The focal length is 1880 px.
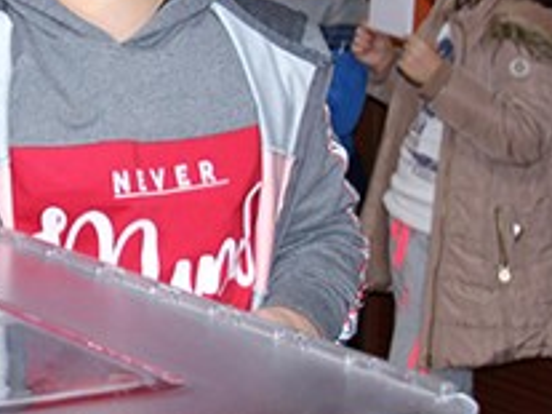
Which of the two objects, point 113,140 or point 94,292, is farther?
point 113,140

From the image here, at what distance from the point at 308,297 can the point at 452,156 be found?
1.73m

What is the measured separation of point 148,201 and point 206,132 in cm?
9

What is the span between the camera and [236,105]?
5.66 ft

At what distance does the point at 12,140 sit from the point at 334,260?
0.32 meters

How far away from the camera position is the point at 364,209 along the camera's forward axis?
379 cm

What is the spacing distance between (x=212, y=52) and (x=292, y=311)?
27 cm

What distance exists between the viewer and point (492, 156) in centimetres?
331

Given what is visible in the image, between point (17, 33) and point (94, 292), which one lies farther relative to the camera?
point (17, 33)

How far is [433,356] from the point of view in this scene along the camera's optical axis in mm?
3385

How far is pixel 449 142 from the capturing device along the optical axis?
3.41 meters

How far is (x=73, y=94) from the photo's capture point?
1.67 meters

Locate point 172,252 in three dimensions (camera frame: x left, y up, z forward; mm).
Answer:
(92, -40, 1670)

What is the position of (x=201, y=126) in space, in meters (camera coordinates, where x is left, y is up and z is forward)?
(0.07, 0.07, 1.70)

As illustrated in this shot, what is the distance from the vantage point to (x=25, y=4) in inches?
67.3

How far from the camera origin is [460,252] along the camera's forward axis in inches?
133

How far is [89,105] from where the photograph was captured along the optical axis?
1.67 m

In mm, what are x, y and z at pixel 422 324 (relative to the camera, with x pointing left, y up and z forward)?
(-263, -211, 3455)

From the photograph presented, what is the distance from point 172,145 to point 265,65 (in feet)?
0.47

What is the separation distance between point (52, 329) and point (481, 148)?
2.13m
